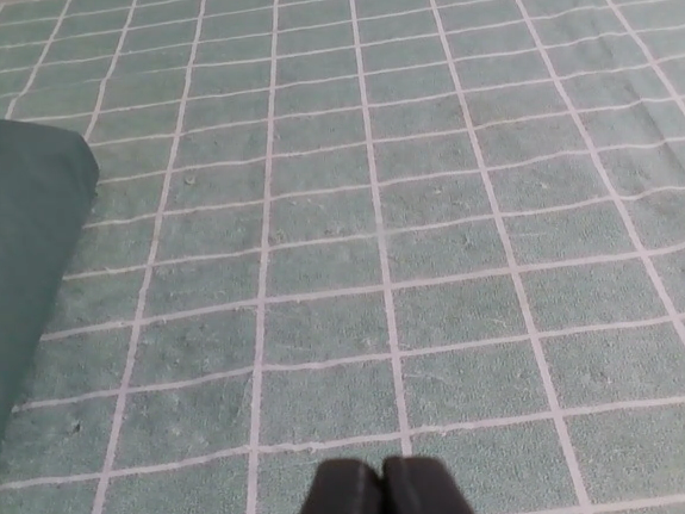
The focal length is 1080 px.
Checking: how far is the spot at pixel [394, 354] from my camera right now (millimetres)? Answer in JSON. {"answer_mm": 371}
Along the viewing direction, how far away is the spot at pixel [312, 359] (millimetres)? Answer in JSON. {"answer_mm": 376}
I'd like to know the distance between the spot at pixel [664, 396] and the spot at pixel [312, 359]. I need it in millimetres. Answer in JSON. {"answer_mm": 118}
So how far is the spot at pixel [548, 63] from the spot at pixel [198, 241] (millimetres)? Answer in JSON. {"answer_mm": 215}
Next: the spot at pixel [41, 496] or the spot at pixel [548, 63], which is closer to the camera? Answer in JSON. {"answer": "spot at pixel [41, 496]"}
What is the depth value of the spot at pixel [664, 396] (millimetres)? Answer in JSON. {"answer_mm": 335}
